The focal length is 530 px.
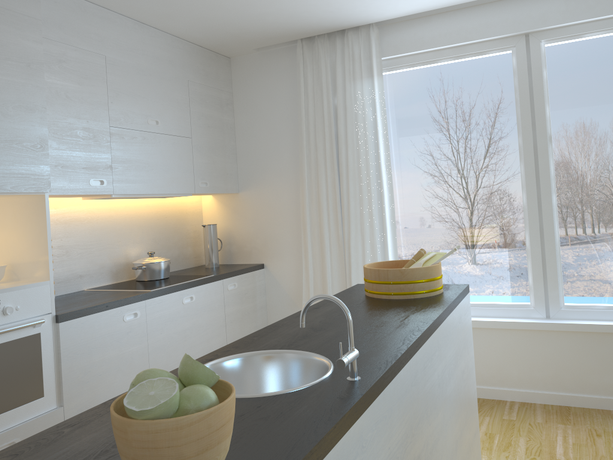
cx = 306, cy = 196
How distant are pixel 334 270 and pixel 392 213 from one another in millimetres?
616

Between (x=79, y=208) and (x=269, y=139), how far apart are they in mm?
1580

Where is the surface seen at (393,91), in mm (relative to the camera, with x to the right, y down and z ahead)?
(658, -790, 4003)

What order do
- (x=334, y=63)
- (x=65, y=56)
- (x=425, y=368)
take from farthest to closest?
(x=334, y=63) → (x=65, y=56) → (x=425, y=368)

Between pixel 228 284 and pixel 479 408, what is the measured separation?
1.91 meters

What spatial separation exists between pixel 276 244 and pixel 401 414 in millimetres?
2896

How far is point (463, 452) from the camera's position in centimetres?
226

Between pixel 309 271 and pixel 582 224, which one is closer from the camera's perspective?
pixel 582 224

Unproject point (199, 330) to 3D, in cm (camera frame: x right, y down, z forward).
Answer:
(-72, 91, 357)

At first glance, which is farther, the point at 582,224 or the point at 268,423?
the point at 582,224

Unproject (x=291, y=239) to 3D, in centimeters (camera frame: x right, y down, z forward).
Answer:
(-12, 35, 429)

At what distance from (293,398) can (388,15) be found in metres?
3.10

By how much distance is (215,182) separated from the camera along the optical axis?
13.8 feet

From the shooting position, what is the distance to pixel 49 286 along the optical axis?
8.47 feet

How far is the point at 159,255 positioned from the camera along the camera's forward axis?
412 centimetres

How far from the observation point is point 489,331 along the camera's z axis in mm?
3635

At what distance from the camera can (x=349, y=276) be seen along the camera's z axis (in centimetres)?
394

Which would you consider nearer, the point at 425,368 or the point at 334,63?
the point at 425,368

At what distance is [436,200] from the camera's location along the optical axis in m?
3.87

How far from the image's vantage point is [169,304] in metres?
3.31

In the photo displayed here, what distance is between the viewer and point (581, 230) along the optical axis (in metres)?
3.47

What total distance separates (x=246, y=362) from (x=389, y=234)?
2375 mm

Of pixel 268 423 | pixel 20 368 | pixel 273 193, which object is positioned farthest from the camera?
pixel 273 193
